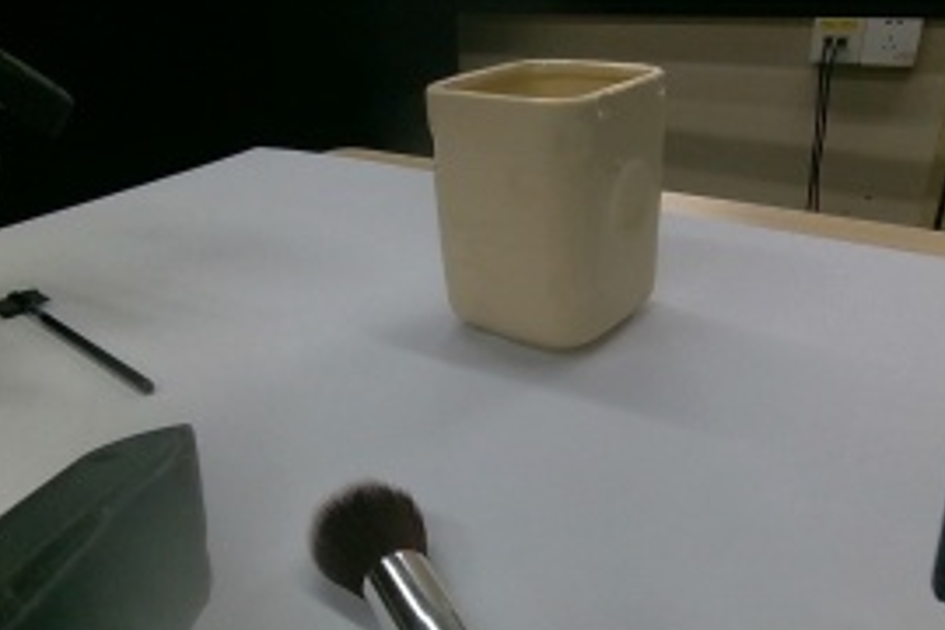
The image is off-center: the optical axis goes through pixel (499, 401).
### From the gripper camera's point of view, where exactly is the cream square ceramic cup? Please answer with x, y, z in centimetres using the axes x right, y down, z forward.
(1.8, -10.1, 28.1)

